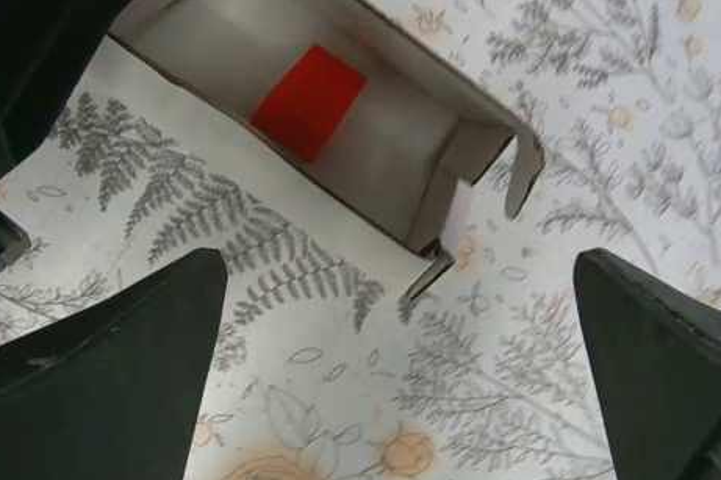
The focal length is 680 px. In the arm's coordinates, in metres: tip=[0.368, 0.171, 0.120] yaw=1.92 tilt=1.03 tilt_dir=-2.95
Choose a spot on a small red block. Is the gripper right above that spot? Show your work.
Small red block: at (305, 105)
Spot straight below the gripper: (326, 266)
Gap right in the picture ≈ -0.012 m
Gap up in the picture ≈ 0.054 m
Picture right, in the arm's axes = (cos(yaw), sin(yaw)) = (cos(1.92), sin(1.92)) = (-0.342, 0.940)
Picture up, in the arm's axes = (-sin(yaw), cos(yaw)) = (-0.940, -0.342)
Move = gap right * picture right + gap up * picture up = -0.012 * (-0.342, 0.940) + 0.054 * (-0.940, -0.342) = (-0.047, -0.030) m
New position = tip + move = (0.368, 0.171) + (-0.047, -0.030) = (0.321, 0.141) m
Distance to move = sqrt((-0.047)^2 + (-0.030)^2) = 0.056 m
Lined up (within 0.02 m)? 0.056 >= 0.02, so no
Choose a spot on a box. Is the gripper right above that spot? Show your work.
Box: at (241, 3)
Spot straight below the gripper: (326, 266)
Gap right in the picture ≈ -0.035 m
Gap up in the picture ≈ 0.101 m
Picture right, in the arm's axes = (cos(yaw), sin(yaw)) = (cos(1.92), sin(1.92)) = (-0.342, 0.940)
Picture up, in the arm's axes = (-sin(yaw), cos(yaw)) = (-0.940, -0.342)
Move = gap right * picture right + gap up * picture up = -0.035 * (-0.342, 0.940) + 0.101 * (-0.940, -0.342) = (-0.083, -0.067) m
New position = tip + move = (0.368, 0.171) + (-0.083, -0.067) = (0.285, 0.104) m
Distance to move = sqrt((-0.083)^2 + (-0.067)^2) = 0.107 m
Lined up (within 0.02 m)? 0.107 >= 0.02, so no
